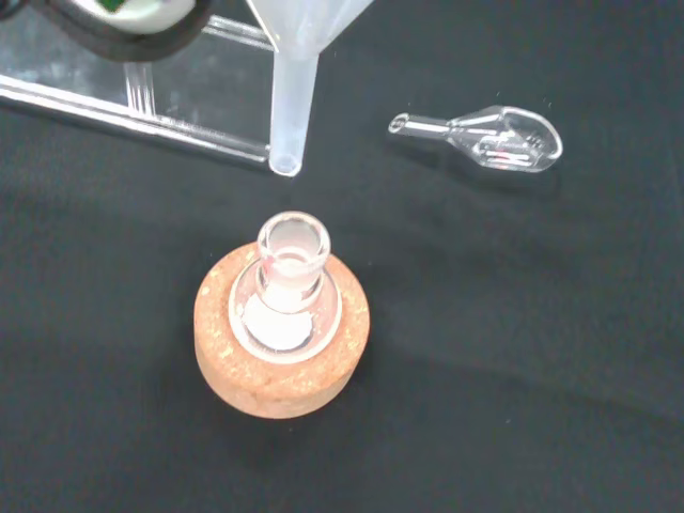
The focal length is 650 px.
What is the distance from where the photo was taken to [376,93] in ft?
1.373

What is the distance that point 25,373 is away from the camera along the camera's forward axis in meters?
0.286

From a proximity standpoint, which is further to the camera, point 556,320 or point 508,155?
point 508,155

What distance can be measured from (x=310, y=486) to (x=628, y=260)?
0.229 m

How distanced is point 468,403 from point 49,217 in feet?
0.743

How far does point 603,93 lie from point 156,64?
0.988 feet

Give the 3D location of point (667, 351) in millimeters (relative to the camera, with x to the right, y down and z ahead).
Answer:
(175, 51, 357)

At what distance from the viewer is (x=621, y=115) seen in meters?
0.452

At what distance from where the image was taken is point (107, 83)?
0.379 m

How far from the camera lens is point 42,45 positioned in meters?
0.385

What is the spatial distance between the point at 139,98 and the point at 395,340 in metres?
0.202

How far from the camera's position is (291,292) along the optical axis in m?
0.263

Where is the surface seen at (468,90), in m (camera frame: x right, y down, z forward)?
(0.082, -0.112, 0.436)

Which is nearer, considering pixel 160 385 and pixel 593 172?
pixel 160 385

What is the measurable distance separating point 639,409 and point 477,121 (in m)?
0.192

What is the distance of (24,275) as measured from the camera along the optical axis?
0.310 meters

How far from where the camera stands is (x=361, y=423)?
0.303 metres

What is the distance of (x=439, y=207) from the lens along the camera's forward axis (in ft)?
1.243

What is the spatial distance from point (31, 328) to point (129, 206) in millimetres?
78

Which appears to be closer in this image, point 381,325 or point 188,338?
point 188,338

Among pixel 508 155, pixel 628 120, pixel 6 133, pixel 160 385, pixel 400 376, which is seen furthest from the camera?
pixel 628 120

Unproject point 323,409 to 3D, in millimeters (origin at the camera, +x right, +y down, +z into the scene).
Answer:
(-10, 71, 304)

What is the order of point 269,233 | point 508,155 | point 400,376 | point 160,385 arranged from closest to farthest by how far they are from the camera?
1. point 269,233
2. point 160,385
3. point 400,376
4. point 508,155
